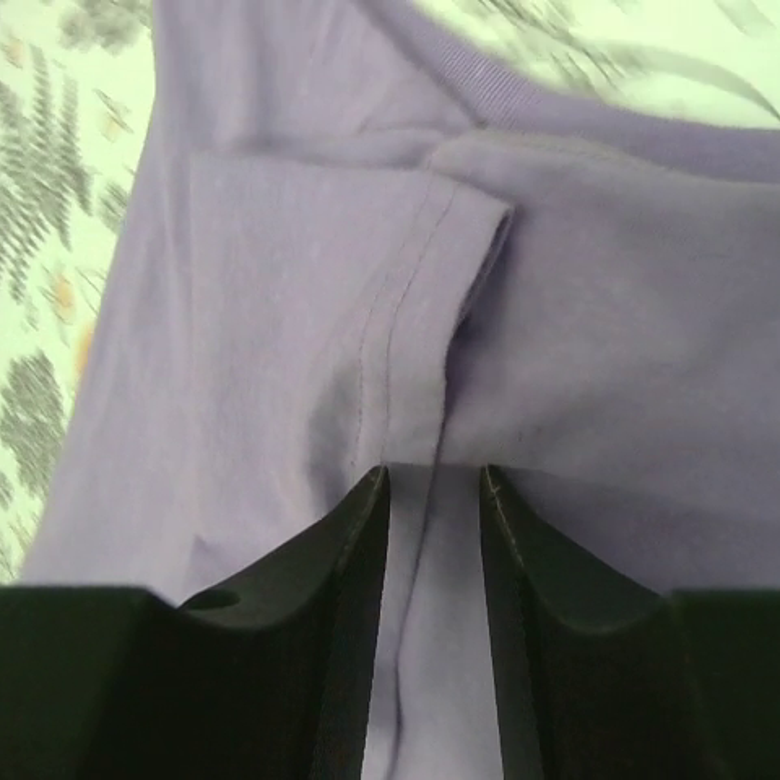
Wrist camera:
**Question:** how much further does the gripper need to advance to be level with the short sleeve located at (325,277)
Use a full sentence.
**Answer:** The approach depth from the fingertips to the short sleeve located at (325,277) is about 5 centimeters.

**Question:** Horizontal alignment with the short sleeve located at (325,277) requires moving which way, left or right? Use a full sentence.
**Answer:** In this image, the short sleeve located at (325,277) sits on the gripper's left.

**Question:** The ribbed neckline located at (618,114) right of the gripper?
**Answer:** Yes.

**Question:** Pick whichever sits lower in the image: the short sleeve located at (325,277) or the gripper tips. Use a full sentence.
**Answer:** In the image, the gripper tips appear lower than the short sleeve located at (325,277).

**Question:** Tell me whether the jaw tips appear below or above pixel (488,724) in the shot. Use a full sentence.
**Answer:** In the shot, the jaw tips are above pixel (488,724).

